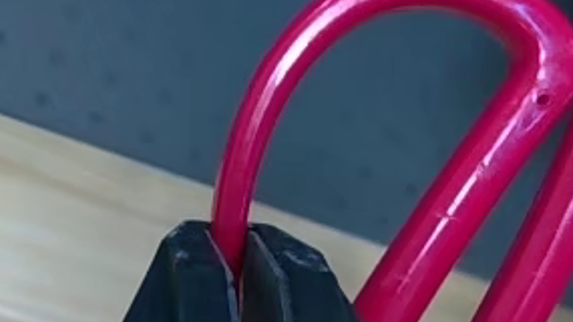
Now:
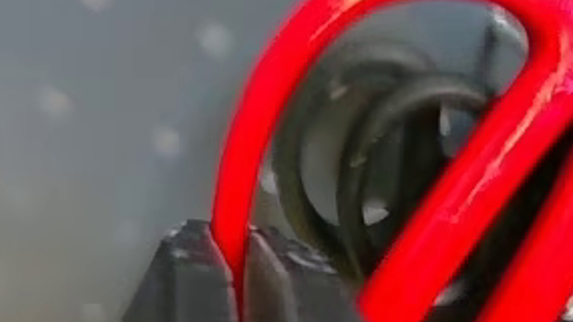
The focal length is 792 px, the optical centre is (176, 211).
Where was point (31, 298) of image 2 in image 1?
out of view
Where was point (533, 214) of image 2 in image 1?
on the gripper
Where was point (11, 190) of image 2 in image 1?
out of view
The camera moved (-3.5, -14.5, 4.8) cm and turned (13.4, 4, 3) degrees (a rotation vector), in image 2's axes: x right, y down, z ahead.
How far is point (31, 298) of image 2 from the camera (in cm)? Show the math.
Match in image 1: out of view, so can't triangulate
Estimated depth ≈ 17.5 cm
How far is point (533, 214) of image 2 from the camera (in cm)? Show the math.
Match in image 1: it moves with the camera, so can't triangulate
Estimated depth ≈ 11.2 cm
